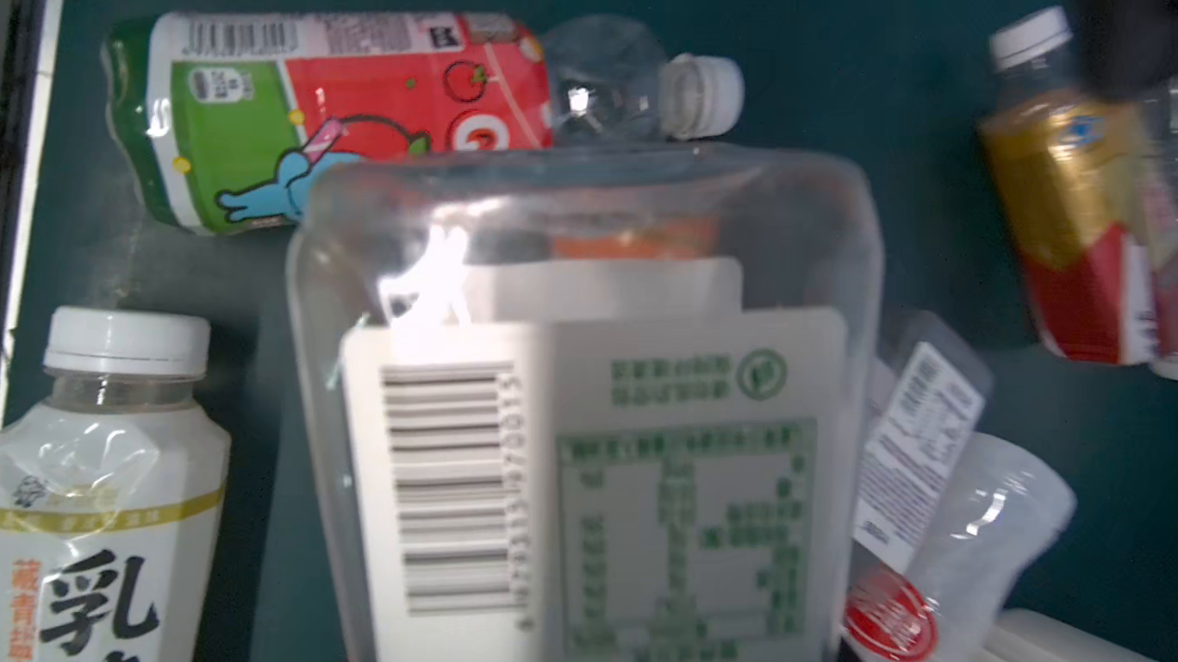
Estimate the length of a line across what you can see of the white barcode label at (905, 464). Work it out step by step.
Physical size ≈ 9.2 cm
Edge pixels: (867, 548), (952, 366)
Size in the image = √((952 − 867)² + (548 − 366)²) = 201 px
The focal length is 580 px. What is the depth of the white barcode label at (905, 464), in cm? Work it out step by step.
Distance from the camera = focal length × physical size ÷ size in the image = 580 × 9.2 ÷ 201 = 26.5 cm
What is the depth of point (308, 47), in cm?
16.9
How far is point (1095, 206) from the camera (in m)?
0.298
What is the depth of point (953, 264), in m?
0.337
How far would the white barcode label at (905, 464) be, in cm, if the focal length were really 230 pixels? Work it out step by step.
Distance from the camera = focal length × physical size ÷ size in the image = 230 × 9.2 ÷ 201 = 10.5 cm
